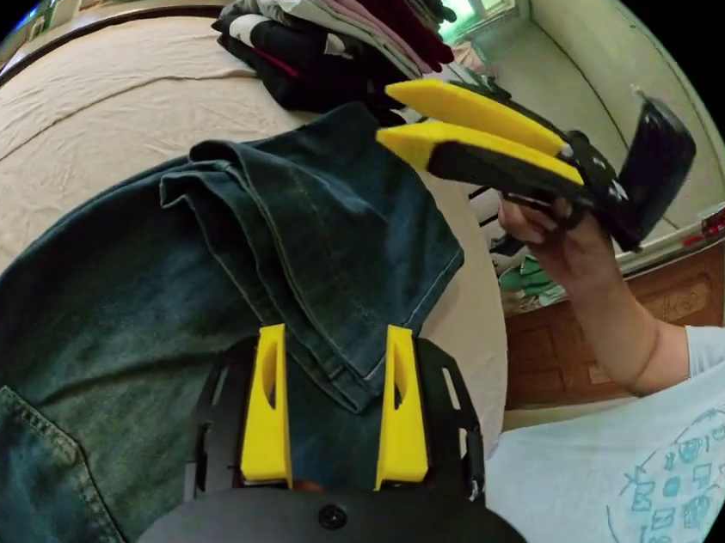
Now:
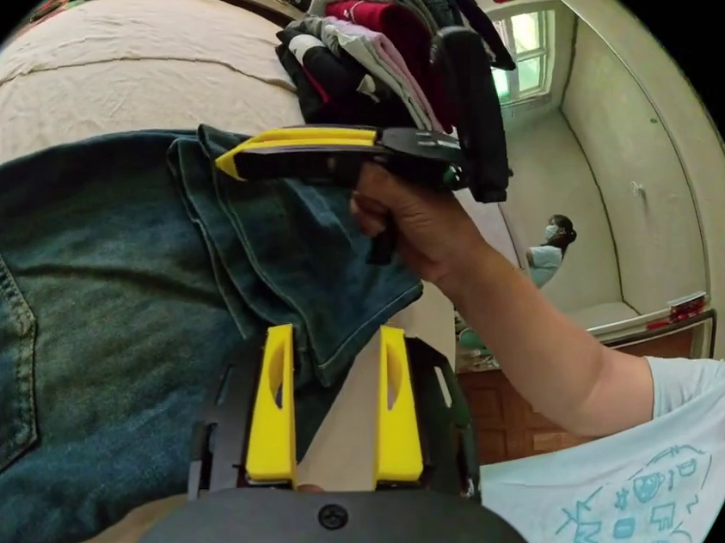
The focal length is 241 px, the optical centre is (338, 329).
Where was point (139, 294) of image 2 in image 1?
[168, 381]
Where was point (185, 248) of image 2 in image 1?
[198, 311]
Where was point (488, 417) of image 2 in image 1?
[542, 357]
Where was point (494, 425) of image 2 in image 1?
[549, 364]
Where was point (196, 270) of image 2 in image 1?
[217, 331]
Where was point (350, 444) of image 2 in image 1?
hidden
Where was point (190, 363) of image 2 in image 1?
hidden
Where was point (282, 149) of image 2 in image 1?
moved
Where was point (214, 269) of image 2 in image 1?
[236, 323]
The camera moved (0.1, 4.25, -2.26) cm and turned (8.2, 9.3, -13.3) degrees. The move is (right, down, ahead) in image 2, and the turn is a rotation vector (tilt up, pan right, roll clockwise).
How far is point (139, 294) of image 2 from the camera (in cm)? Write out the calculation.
In image 1: (168, 381)
Lens distortion: too large to triangulate
Depth ≈ 12.0 cm
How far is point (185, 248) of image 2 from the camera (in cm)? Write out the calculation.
In image 1: (198, 311)
Lens distortion: too large to triangulate
Depth ≈ 14.7 cm
